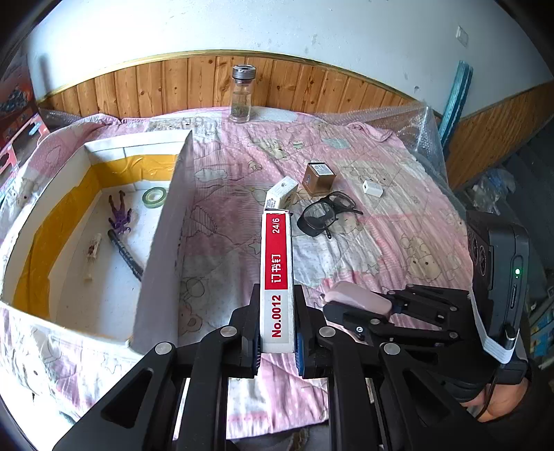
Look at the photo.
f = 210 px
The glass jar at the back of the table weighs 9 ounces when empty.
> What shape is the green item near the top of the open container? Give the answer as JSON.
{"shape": "ring"}
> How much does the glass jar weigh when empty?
9 ounces
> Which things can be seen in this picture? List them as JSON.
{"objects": ["open white box", "glass jar with dark lid", "dark glasses", "small brown block-like item", "patterned cloth", "black gripper", "red and white label", "wooden paneling", "part of a hand"]}
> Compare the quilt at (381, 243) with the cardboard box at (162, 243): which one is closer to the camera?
The cardboard box
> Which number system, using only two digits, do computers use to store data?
Binary
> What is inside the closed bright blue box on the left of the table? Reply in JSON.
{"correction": "The box on the left is white outside with yellow on its inner sides, and it is open", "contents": "a few small items, including a green ring and a purple object"}
